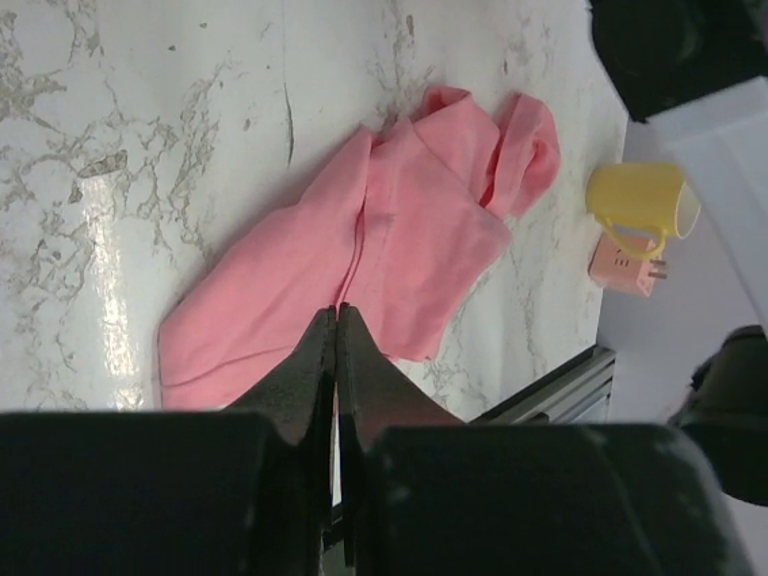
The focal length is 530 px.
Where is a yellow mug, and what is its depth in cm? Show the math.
Pixel: (649, 197)
Endpoints: (616, 164), (667, 236)
Size in pixels = sqrt((667 - 616)^2 + (236 - 164)^2) = 88 px
Actual size: about 10.1 cm
Distance = focal length * actual size / size in pixels = 530 * 10.1 / 88 = 60.8 cm
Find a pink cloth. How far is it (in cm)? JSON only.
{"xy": [396, 227], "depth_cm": 37.8}
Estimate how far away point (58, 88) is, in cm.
24.9
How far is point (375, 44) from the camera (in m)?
0.37
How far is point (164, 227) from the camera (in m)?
0.30
